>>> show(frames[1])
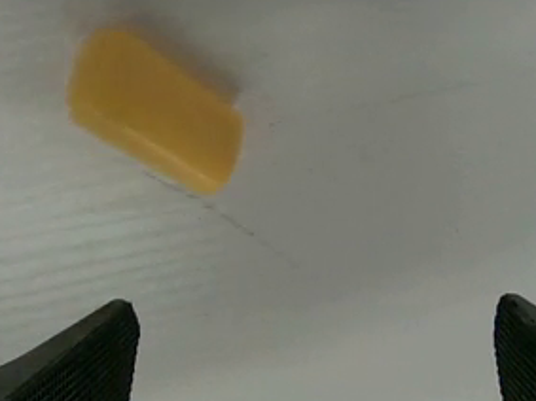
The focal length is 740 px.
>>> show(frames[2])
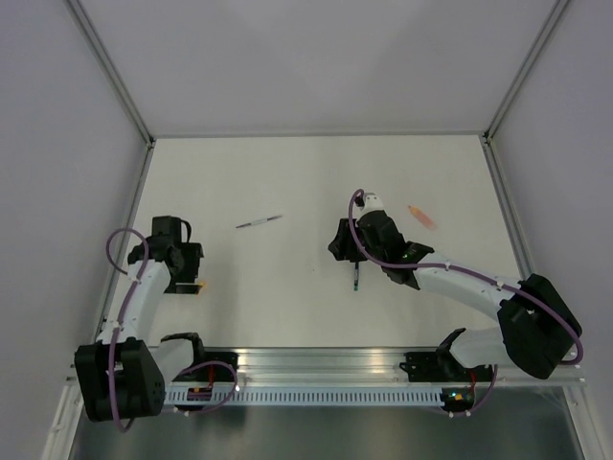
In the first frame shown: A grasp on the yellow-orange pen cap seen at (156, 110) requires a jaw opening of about one inch.
